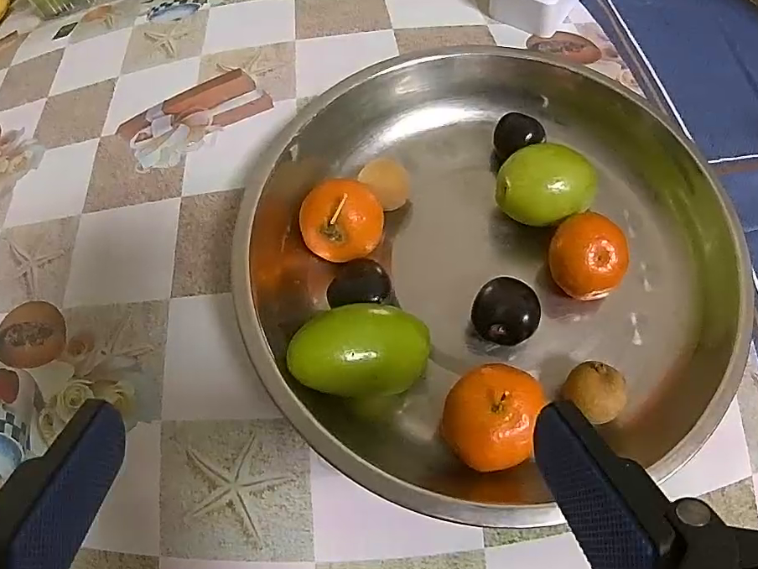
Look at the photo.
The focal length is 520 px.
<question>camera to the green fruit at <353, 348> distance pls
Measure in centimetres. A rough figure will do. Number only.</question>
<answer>18</answer>
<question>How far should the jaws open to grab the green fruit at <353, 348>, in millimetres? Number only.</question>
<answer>34</answer>
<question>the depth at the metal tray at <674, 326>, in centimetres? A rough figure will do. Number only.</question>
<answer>20</answer>
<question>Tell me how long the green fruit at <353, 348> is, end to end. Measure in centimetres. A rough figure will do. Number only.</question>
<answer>5</answer>
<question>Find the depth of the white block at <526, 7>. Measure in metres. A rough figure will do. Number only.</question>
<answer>0.29</answer>
